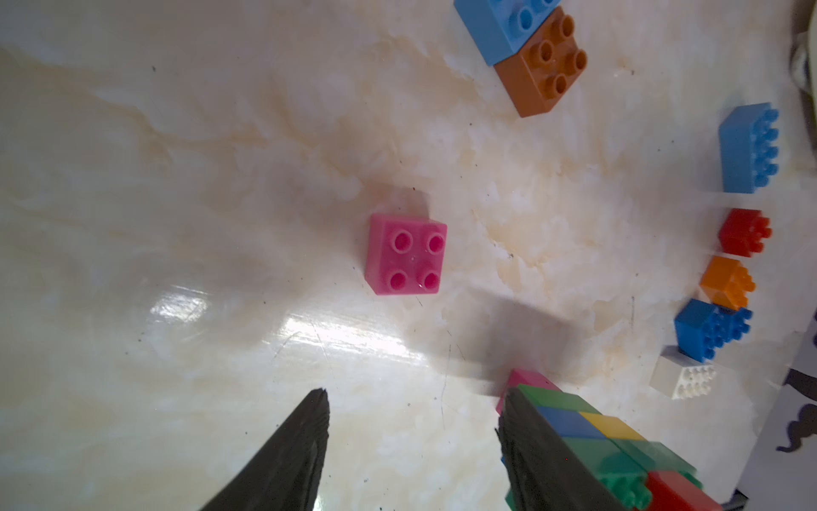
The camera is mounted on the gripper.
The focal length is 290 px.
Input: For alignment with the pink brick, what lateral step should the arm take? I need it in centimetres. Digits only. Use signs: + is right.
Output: -0.2
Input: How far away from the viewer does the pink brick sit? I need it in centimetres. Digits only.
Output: 12.3
